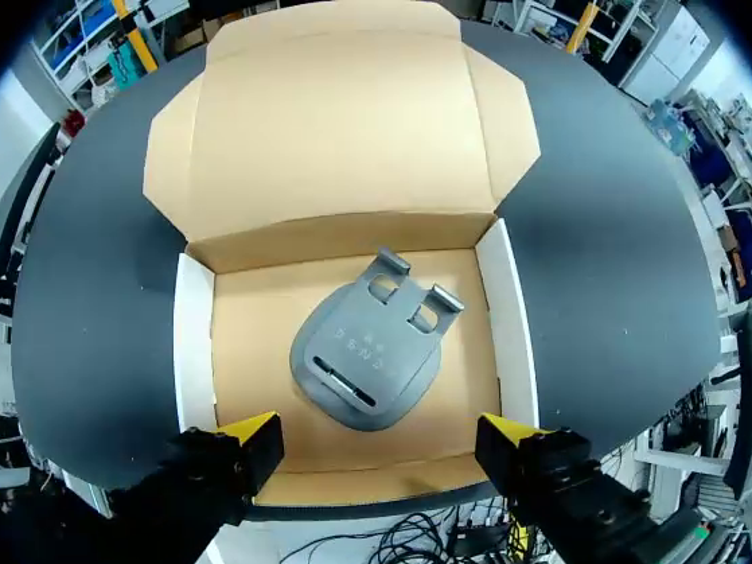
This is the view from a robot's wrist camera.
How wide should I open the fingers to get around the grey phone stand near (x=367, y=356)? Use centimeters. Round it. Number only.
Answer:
8
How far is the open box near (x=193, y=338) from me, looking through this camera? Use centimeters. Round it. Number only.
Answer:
15
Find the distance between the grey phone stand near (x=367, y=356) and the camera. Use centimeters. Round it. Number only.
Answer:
15
